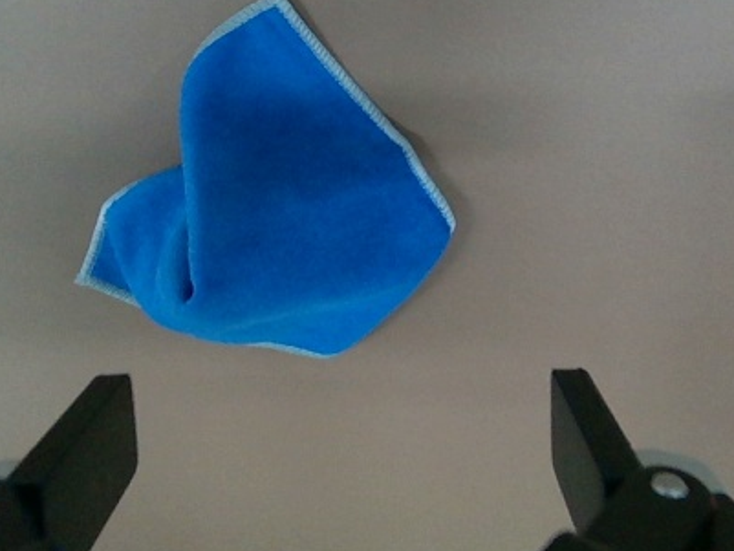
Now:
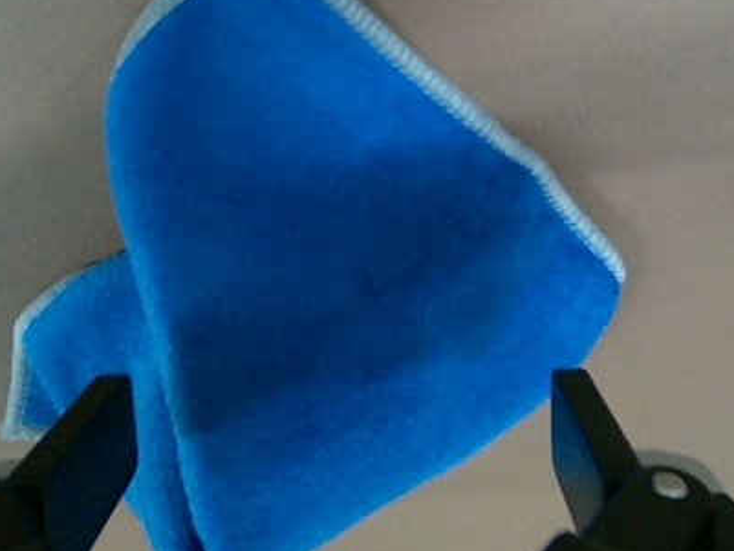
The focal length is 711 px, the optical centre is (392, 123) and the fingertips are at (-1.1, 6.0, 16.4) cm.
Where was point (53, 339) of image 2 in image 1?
[125, 213]
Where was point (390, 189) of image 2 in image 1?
[322, 144]
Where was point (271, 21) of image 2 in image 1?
[275, 47]
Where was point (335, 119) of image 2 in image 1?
[301, 105]
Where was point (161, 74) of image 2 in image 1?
[215, 65]
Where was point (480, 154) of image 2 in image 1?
[375, 134]
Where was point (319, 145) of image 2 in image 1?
[289, 116]
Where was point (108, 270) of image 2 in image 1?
[165, 175]
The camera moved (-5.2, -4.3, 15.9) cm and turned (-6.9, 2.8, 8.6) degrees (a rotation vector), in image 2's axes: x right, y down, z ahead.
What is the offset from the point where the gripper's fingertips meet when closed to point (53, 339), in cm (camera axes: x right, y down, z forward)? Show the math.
Same point in image 1: (125, 213)
Lens distortion: small
Corrected for the turn = (125, 213) rotated by (6.9, -2.8, -8.6) degrees = (98, 170)
Shift in y = 170 − 339 = -169 px
Pixels from centre = 170 − 123 = 47 px
Depth = (focal length × move down − pixels from centre × move ahead) ÷ shift = (711 × (-4.3) − 47 × 15.9) ÷ (-169) = (-3057.3 − 747.3) ÷ (-169) = -3804.6 ÷ (-169) = 22.5 cm
Right of the camera = (x − centre x) × depth ÷ focal length = (53 − 392) × 22.5 ÷ 711 = -10.7 cm
Down from the camera = (y − centre y) × depth ÷ focal length = (339 − 123) × 22.5 ÷ 711 = 6.8 cm
Offset = (right, down, depth) − fingertips = (-10.7, 6.8, 22.5) − (-1.1, 6.0, 16.4) = (-9.6, 0.8, 6.1) cm
Between the fingers? no
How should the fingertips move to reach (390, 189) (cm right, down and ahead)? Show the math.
Same point in image 1: (322, 144)
Lens distortion: small
Corrected for the turn = (322, 144) rotated by (6.9, -2.8, -8.6) degrees = (284, 71)
Shift in y = 71 − 189 = -118 px
Pixels from centre = 71 − 123 = -52 px
Depth = (focal length × move down − pixels from centre × move ahead) ÷ shift = (711 × (-4.3) − (-52) × 15.9) ÷ (-118) = (-3057.3 − (-826.8)) ÷ (-118) = -2230.5 ÷ (-118) = 18.9 cm
Right of the camera = (x − centre x) × depth ÷ focal length = (390 − 392) × 18.9 ÷ 711 = -0.1 cm
Down from the camera = (y − centre y) × depth ÷ focal length = (189 − 123) × 18.9 ÷ 711 = 1.8 cm
Offset = (right, down, depth) − fingertips = (-0.1, 1.8, 18.9) − (-1.1, 6.0, 16.4) = (1.0, -4.2, 2.5) cm
Between the fingers? no
